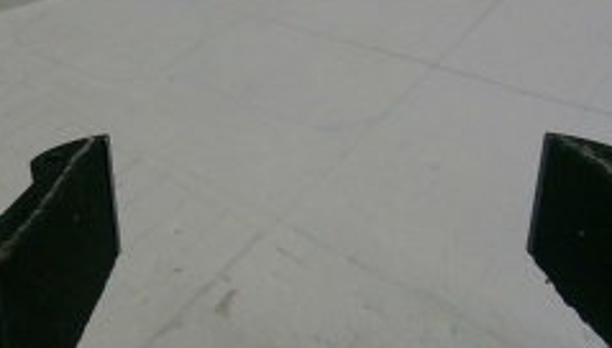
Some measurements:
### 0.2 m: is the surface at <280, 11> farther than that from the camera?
yes

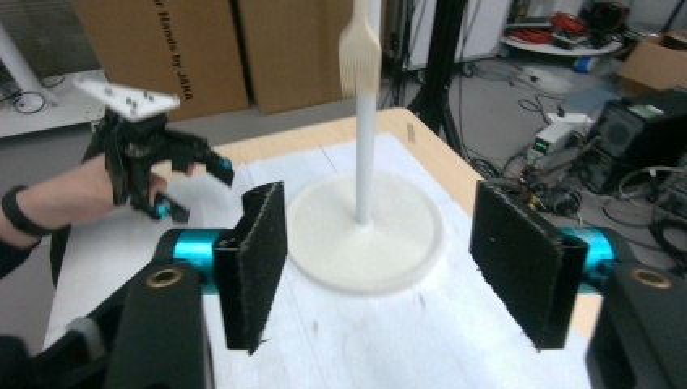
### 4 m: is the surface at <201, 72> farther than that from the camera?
no

